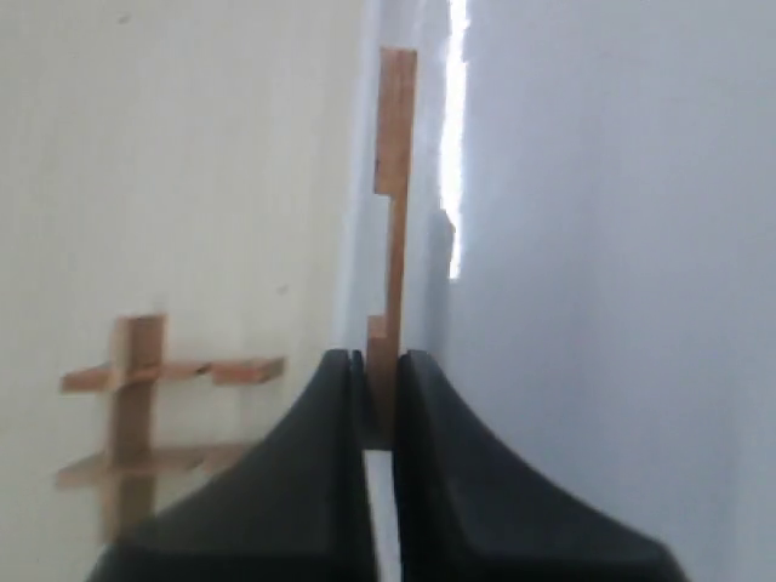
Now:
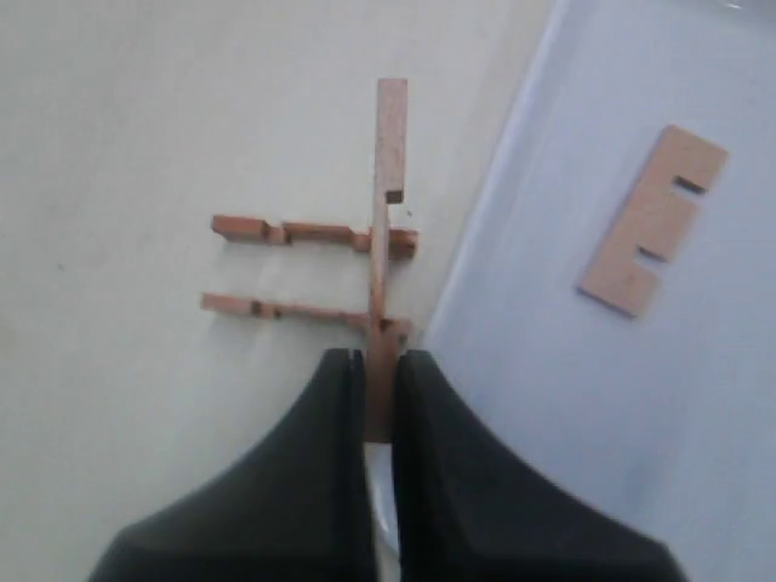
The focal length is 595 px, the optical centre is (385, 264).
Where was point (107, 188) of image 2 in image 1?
out of view
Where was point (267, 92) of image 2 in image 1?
[109, 222]
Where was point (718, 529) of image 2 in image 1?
[668, 534]
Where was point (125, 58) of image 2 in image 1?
out of view
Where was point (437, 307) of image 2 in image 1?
hidden
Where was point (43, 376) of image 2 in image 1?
out of view
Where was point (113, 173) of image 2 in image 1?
out of view
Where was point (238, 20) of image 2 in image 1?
[61, 157]
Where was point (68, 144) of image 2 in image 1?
out of view
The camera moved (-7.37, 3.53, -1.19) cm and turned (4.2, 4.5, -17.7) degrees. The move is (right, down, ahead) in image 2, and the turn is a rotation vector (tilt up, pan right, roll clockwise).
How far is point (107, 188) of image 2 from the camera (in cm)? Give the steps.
Same point in image 1: out of view, so can't triangulate
Depth ≈ 24.4 cm
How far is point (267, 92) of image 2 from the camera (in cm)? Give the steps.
Same point in image 1: (109, 222)
Lens distortion: small
With the camera's turn undone = (109, 222) rotated by (-4.2, -4.5, 17.7) degrees = (73, 172)
Disparity in x = 73 − 267 = -194 px
Pixels from centre = 73 − 385 = -312 px
Depth = (focal length × move right − pixels from centre × move ahead) ÷ disparity = (595 × (-7.37) − (-312) × (-1.19)) ÷ (-194) = (-4385.15 − 371.28) ÷ (-194) = -4756.43 ÷ (-194) = 24.5 cm
